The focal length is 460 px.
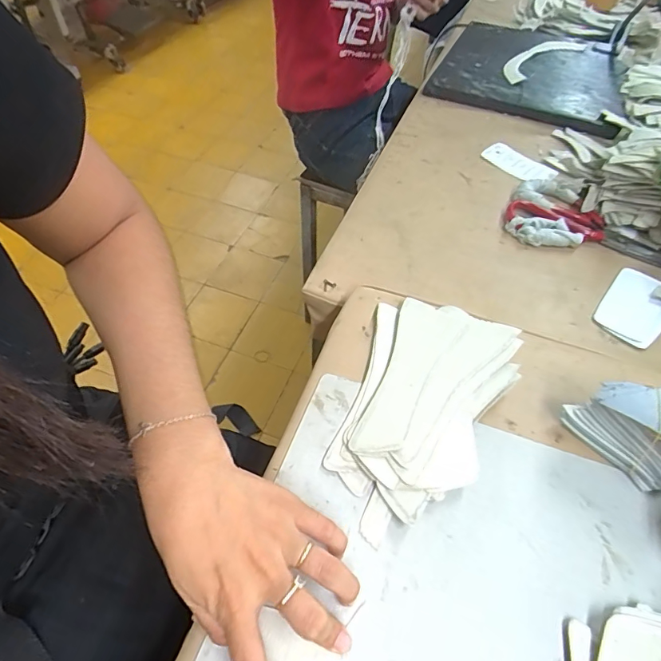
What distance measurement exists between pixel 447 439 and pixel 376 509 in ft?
0.24

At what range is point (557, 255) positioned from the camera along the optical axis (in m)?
0.54

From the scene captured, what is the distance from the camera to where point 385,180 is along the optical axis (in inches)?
24.51

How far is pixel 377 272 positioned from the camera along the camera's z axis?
0.52 metres

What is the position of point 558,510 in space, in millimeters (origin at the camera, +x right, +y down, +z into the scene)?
(167, 132, 334)

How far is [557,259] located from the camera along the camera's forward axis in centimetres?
53.8

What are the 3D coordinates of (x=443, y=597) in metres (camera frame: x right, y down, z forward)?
(0.073, 0.173, 0.296)

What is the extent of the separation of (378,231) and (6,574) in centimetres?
46.3

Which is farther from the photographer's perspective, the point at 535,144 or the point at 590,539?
the point at 535,144

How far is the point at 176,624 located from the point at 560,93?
0.86 m

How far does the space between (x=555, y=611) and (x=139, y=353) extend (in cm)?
31.7

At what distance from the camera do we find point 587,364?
0.41m

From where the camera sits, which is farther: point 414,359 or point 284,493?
point 414,359

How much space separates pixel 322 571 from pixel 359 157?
77.2cm

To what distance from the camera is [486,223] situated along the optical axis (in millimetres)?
573

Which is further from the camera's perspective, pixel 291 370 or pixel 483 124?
pixel 291 370

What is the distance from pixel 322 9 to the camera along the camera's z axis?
2.651 ft

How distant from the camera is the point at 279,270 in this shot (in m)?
1.55

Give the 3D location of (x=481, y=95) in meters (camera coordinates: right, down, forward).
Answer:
(0.245, -0.381, 0.739)

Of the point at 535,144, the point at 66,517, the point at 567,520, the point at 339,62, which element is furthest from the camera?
the point at 339,62

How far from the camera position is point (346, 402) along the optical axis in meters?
0.38

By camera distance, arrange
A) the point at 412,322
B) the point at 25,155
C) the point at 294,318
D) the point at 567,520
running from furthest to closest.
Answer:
the point at 294,318 > the point at 412,322 > the point at 567,520 > the point at 25,155

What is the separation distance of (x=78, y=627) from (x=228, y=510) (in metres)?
0.13
